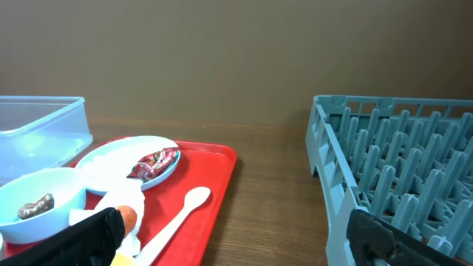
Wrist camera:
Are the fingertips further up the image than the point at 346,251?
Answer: Yes.
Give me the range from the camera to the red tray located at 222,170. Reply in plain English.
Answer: Roughly 43.6 cm.
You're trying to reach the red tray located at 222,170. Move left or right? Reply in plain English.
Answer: Left for the red tray located at 222,170.
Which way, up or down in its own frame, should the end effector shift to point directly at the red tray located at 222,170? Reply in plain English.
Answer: Go down.
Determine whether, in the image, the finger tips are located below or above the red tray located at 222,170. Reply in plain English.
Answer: In the image, the finger tips are below the red tray located at 222,170.
